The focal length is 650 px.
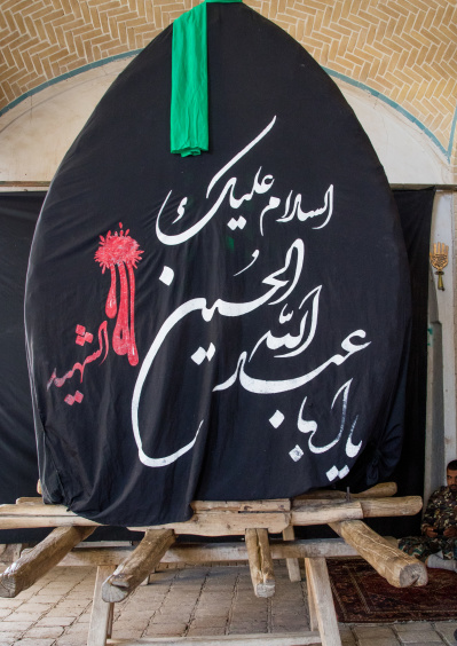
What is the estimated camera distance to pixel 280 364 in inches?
109

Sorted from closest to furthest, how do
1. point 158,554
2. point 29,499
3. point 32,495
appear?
point 158,554
point 29,499
point 32,495

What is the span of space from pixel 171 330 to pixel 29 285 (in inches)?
24.4

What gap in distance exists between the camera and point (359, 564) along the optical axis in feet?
16.4

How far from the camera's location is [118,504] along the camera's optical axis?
2.61m

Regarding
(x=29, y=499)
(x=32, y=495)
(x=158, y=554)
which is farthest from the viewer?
(x=32, y=495)

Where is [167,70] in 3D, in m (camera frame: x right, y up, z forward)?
(-0.28, 1.18, 3.02)

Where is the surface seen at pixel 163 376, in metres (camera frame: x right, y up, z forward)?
(-0.27, -0.22, 2.69)

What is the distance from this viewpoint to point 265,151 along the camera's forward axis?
116 inches

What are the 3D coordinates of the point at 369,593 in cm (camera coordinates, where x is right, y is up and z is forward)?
(90, -173, 426)

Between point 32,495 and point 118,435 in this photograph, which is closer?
point 118,435

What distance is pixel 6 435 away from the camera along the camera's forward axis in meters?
4.97

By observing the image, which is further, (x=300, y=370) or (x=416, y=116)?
(x=416, y=116)

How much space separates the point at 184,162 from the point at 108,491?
1.45m

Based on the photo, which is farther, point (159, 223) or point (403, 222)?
point (403, 222)

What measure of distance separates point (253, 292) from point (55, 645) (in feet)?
7.47

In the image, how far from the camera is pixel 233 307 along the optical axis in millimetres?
2781

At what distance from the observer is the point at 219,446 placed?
270 cm

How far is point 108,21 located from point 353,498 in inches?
168

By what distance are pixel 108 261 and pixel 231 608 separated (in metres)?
2.53

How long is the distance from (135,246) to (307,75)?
3.79 feet

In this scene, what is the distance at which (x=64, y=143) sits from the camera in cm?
549

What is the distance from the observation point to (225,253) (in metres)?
2.81
